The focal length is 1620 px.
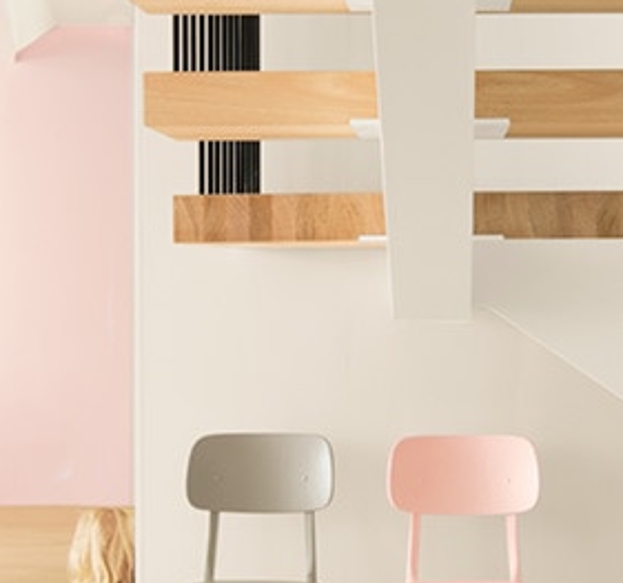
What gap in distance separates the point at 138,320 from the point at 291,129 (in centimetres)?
141

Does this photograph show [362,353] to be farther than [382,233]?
Yes

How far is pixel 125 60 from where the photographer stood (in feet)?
29.3

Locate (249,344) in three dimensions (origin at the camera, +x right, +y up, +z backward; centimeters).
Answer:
(-18, -15, -473)

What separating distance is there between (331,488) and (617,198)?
136cm

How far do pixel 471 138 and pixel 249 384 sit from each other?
6.28ft

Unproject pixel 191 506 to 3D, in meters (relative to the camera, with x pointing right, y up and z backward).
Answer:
(-0.33, -0.60, -4.56)

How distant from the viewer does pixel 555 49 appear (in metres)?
4.67

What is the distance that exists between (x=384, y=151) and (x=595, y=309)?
2.73 feet

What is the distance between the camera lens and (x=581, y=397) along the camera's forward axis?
15.5ft

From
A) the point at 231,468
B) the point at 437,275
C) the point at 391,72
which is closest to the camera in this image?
the point at 391,72

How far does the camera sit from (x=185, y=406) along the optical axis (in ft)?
15.6

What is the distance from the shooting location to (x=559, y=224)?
3.61m

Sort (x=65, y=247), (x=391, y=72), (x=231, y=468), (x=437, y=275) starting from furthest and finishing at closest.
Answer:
(x=65, y=247) > (x=231, y=468) > (x=437, y=275) > (x=391, y=72)

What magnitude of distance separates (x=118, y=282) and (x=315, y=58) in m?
4.37

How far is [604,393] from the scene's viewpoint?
4.71 metres

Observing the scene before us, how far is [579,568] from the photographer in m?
4.76

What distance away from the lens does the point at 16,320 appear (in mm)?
8901

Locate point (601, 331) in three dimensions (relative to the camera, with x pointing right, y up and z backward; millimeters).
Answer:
(647, -88, -3619)

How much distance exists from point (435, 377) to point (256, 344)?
0.53m

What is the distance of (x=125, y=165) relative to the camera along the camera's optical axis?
887 cm

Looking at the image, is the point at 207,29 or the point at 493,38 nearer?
the point at 207,29

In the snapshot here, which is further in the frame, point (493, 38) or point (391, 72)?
point (493, 38)
